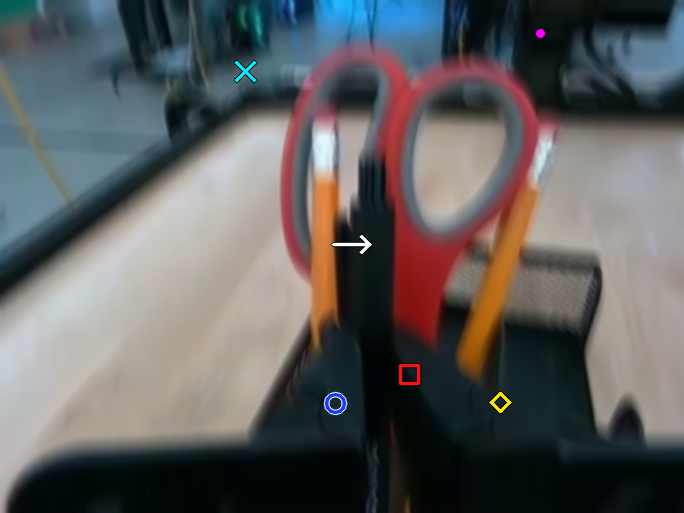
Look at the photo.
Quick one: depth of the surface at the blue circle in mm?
68 millimeters.

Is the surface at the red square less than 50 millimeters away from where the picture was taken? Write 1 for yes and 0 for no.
0

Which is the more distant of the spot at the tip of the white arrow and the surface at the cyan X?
The surface at the cyan X.

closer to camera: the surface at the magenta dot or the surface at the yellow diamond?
The surface at the yellow diamond.

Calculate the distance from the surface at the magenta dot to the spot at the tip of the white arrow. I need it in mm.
507 millimeters.

